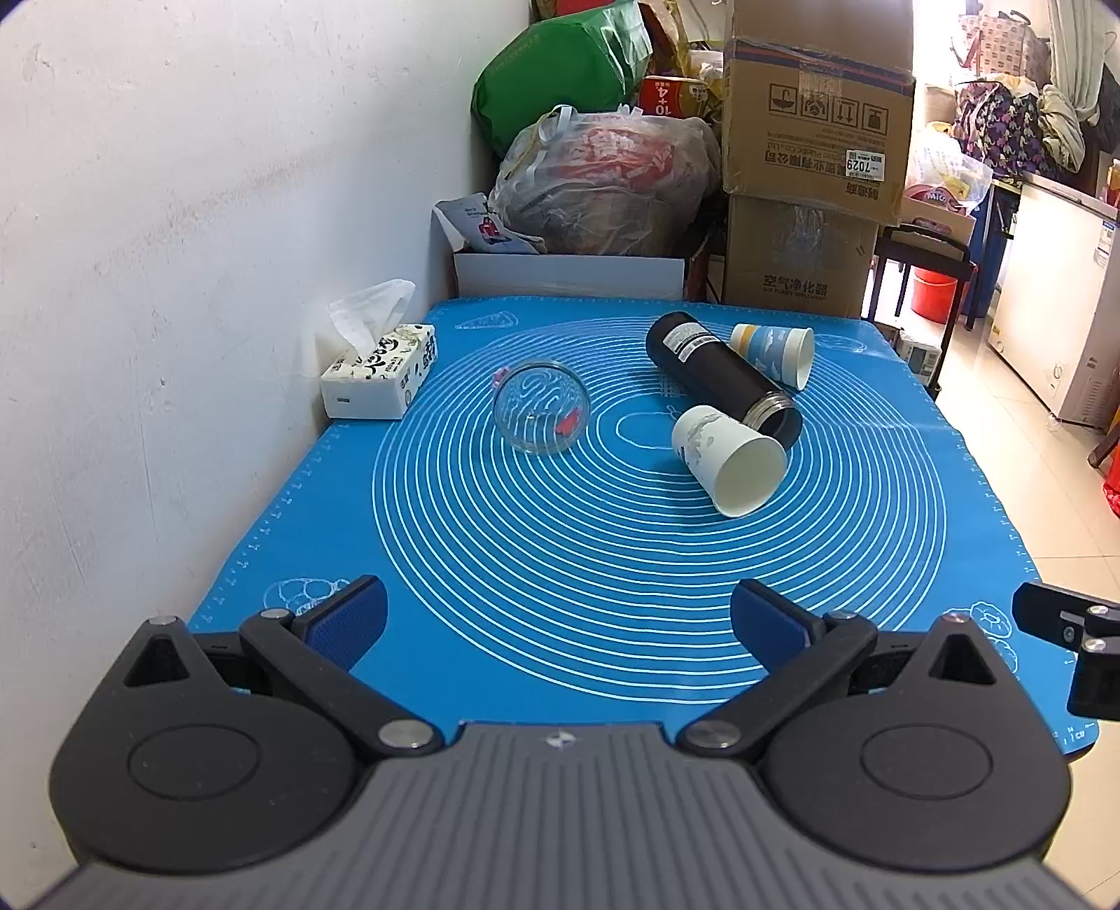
Query: Is it false that the white paper cup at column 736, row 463 sits right of the photo's centre?
A) yes B) no
Result: B) no
Query: Scanning sideways across the image, starting from which edge, right or left, would the tissue box at column 375, row 386 turn up sooner?
A) right B) left
Result: B) left
